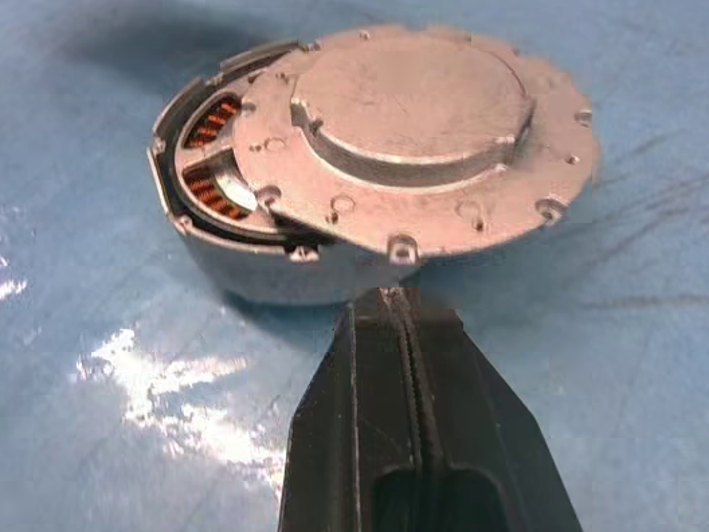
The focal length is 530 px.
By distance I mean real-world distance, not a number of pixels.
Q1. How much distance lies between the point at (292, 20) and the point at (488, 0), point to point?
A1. 0.095 m or so.

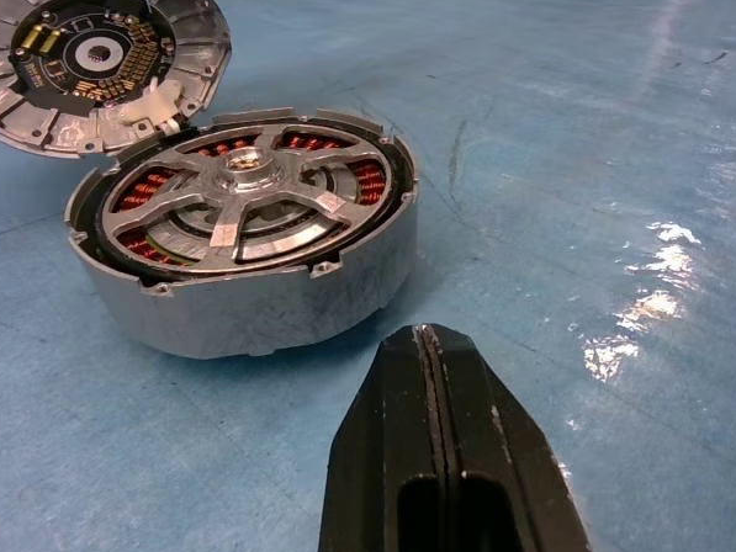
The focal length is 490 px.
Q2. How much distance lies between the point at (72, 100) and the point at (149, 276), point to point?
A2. 0.092 m or so.

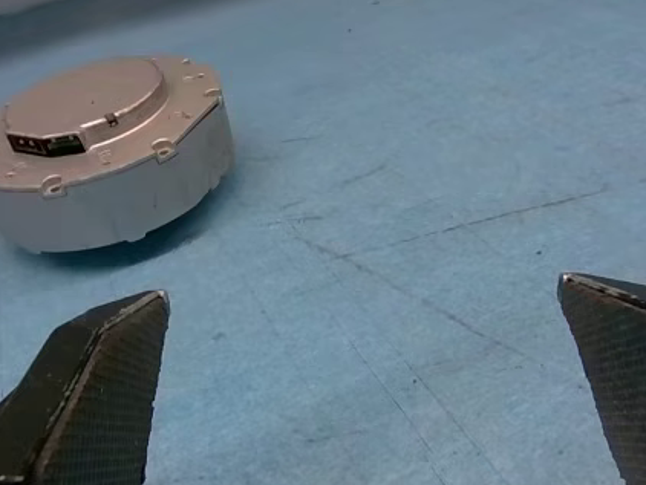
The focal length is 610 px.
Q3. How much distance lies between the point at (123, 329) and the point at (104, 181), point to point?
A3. 0.108 m or so.

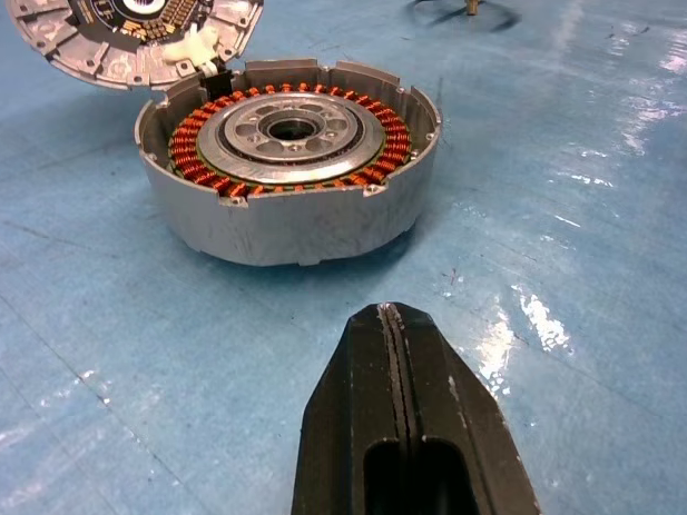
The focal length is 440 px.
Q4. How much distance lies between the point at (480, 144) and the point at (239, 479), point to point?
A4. 0.166 m or so.

